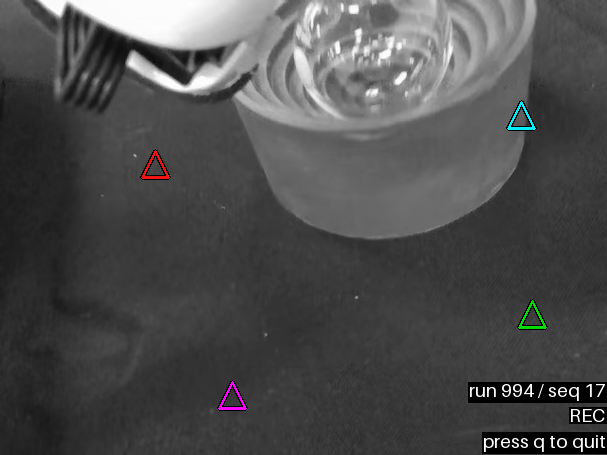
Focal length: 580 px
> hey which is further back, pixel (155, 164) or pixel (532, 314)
pixel (155, 164)
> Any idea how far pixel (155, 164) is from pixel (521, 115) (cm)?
13.8 centimetres
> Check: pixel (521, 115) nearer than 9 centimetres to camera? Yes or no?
no
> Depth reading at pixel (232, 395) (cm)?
16.4 centimetres
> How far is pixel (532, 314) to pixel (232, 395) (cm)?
8.6 centimetres
